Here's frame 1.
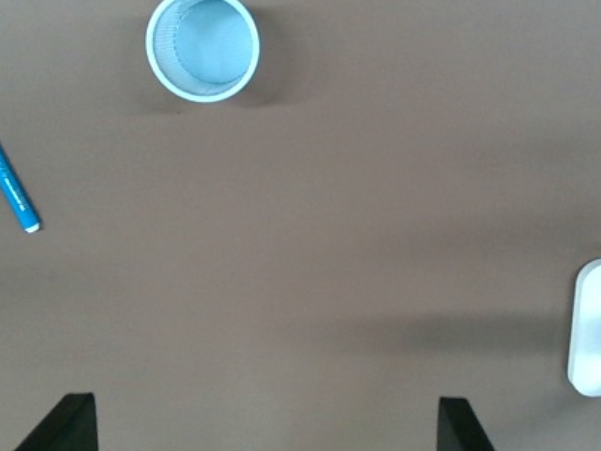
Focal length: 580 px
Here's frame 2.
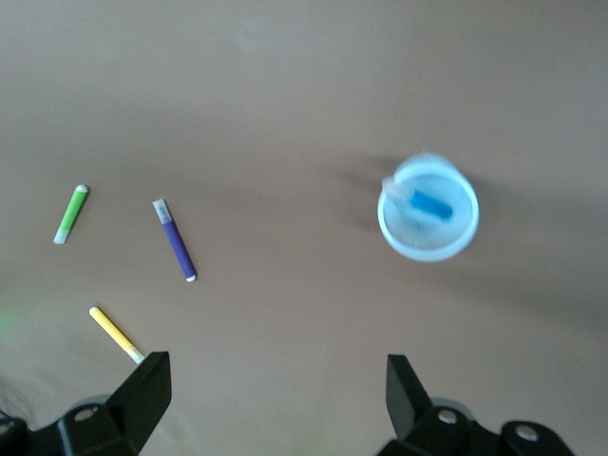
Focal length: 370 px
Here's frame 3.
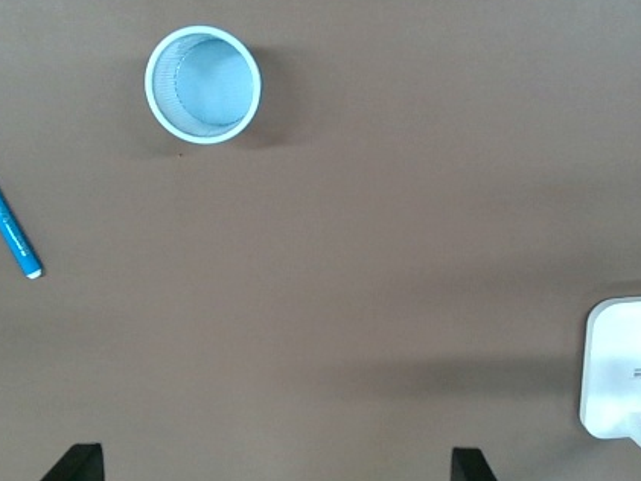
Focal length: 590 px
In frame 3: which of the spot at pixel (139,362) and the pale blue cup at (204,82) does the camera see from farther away The spot at pixel (139,362).
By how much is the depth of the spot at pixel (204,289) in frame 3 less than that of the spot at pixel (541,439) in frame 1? 9.3 cm.
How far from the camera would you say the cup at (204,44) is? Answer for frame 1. 54.5 cm.
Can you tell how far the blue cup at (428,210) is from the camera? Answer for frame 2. 37.2 cm.
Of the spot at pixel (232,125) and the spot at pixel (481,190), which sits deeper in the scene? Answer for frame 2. The spot at pixel (232,125).
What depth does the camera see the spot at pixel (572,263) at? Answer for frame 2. 40.3 cm.
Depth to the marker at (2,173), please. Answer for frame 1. 58.1 cm.
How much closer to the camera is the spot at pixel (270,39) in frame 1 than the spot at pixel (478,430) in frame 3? 12.4 cm.
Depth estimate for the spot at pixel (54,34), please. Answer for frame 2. 51.8 cm.
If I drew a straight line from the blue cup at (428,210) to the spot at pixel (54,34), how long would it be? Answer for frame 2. 56.5 cm.
